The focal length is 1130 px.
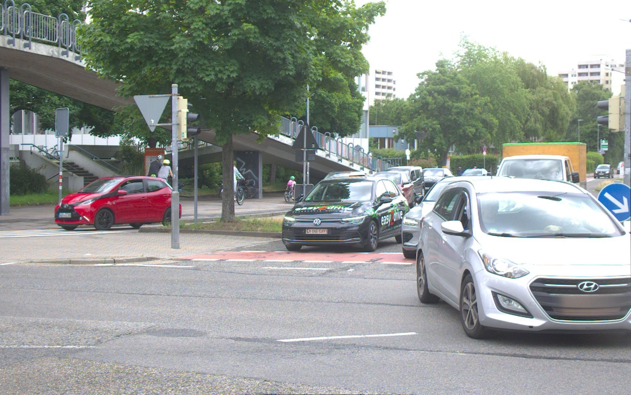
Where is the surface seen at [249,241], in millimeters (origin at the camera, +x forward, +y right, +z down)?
(25160, -1421, 1059)

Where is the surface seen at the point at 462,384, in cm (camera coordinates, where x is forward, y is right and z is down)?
(825, 109, 139)

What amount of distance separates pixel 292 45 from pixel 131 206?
7274 millimetres

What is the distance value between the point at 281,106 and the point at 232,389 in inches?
797

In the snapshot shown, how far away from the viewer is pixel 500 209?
11.9 m

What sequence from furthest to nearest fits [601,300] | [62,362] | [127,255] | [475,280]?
[127,255] > [475,280] > [601,300] > [62,362]

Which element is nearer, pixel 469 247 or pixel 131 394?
pixel 131 394

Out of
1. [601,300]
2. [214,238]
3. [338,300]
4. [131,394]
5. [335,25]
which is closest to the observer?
[131,394]

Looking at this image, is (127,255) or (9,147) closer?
(127,255)

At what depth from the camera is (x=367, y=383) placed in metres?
8.34

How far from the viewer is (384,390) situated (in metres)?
7.97

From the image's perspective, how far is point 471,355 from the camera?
9.76 m

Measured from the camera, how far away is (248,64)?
2545cm

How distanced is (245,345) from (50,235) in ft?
56.8

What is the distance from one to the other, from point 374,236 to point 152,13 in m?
8.49

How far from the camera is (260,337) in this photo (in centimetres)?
1058

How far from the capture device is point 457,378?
8.47 meters

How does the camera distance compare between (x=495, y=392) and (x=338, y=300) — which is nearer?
(x=495, y=392)

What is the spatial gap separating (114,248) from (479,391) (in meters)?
15.4

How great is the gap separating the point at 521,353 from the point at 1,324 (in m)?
5.19

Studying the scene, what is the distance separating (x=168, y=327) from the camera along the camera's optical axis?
443 inches

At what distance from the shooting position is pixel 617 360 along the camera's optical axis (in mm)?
9554

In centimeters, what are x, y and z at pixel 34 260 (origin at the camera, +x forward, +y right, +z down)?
(1966, -487, 115)
